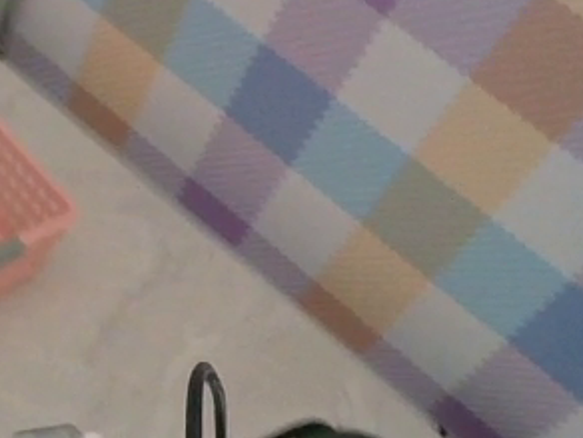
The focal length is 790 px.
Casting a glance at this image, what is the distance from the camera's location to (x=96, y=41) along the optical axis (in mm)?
838

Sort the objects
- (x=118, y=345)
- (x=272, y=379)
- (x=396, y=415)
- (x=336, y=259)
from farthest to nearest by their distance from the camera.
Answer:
(x=336, y=259), (x=396, y=415), (x=272, y=379), (x=118, y=345)

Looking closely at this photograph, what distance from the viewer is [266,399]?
2.164ft

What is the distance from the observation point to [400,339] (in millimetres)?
804

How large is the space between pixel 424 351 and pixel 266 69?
1.042 feet

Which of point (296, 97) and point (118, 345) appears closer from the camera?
point (118, 345)

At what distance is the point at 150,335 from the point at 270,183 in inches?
9.00

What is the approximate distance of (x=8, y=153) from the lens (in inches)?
23.98

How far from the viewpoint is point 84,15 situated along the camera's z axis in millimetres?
832

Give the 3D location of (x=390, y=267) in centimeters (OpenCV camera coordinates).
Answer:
(9.4, 4.7, 78.0)

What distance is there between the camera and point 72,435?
26.9cm

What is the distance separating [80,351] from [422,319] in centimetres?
34.5

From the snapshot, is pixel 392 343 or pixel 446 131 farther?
pixel 392 343

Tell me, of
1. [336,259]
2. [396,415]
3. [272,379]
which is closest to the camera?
[272,379]

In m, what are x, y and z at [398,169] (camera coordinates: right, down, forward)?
(0.096, -0.045, 0.739)

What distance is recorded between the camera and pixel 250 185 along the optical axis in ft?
2.688

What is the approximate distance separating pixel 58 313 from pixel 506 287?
0.398 m

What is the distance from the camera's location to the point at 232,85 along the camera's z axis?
2.572 feet

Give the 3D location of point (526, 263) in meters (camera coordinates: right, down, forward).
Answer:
(0.204, 0.039, 0.718)

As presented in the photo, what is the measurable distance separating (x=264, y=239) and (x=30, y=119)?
271 mm

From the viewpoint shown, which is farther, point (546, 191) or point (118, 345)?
point (546, 191)

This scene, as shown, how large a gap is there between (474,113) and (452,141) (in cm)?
3.2

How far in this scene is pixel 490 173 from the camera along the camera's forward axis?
0.702 meters
